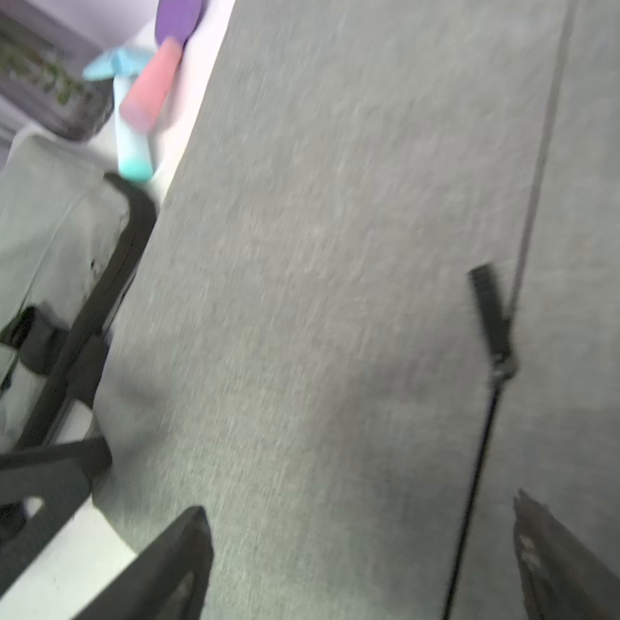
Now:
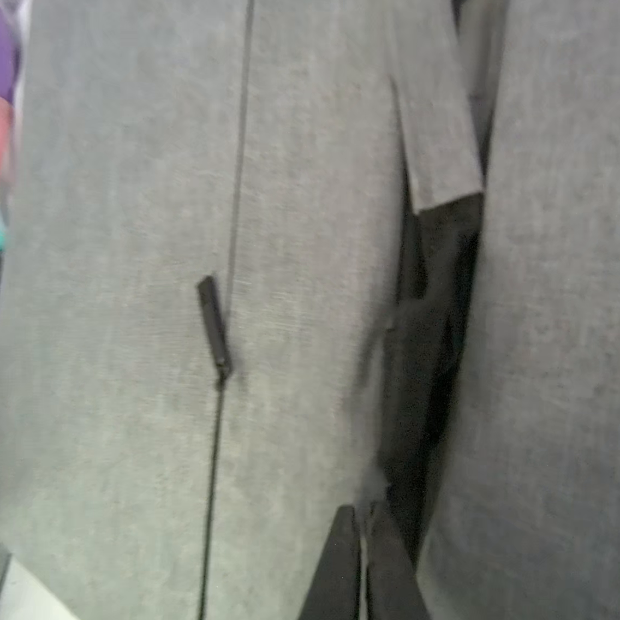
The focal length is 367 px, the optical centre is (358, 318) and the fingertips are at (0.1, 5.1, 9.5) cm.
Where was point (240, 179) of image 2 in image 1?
[543, 172]
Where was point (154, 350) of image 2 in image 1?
[391, 332]
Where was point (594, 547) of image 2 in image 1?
out of view
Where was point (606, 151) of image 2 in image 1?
out of view
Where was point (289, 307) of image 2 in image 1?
[599, 313]
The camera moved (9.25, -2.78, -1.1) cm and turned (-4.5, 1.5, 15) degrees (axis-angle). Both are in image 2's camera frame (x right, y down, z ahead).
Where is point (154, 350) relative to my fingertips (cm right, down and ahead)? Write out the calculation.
Same point in image 1: (391, 332)
Lens distortion: small
Without the rotation = (391, 332) rotated by (4.5, -1.5, -15) degrees = (380, 296)
Disparity in x = 380 - 154 = 226 px
Pixels from centre = 380 - 358 = 22 px
Depth = (focal length * move right - pixels from centre * move ahead) / disparity = (367 * 9.25 - 22 * (-1.1)) / 226 = (3394.75 - (-24.2)) / 226 = 3418.95 / 226 = 15.1 cm
Right of the camera = (x - centre x) * depth / focal length = (154 - 358) * 15.1 / 367 = -8.4 cm
Down from the camera = (y - centre y) * depth / focal length = (350 - 318) * 15.1 / 367 = 1.3 cm
From the fingertips = (right, down, depth) - fingertips = (-8.4, 1.3, 15.1) - (0.1, 5.1, 9.5) = (-8.5, -3.8, 5.6) cm
Between the fingers? no
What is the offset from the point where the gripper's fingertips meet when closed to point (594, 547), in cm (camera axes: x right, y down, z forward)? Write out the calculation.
Same point in image 1: out of view, so can't triangulate
Depth by eye ~ 7.8 cm
Right of the camera ~ 5.0 cm
Down from the camera ~ 4.5 cm
From the fingertips = (right, down, depth) - fingertips = (5.0, 4.5, 7.8) - (0.1, 5.1, 9.5) = (4.9, -0.6, -1.7) cm
Between the fingers? maybe
